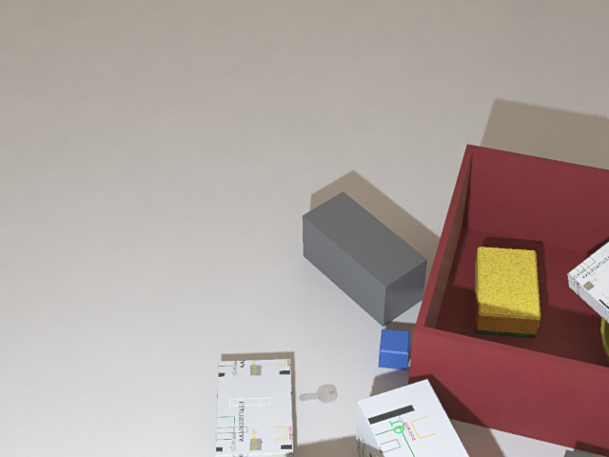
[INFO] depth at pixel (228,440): 36 inches
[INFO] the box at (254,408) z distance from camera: 37 inches
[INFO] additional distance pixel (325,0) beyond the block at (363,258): 17 inches
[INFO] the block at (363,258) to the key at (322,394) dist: 6 inches
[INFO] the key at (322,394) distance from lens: 39 inches
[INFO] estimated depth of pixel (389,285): 39 inches
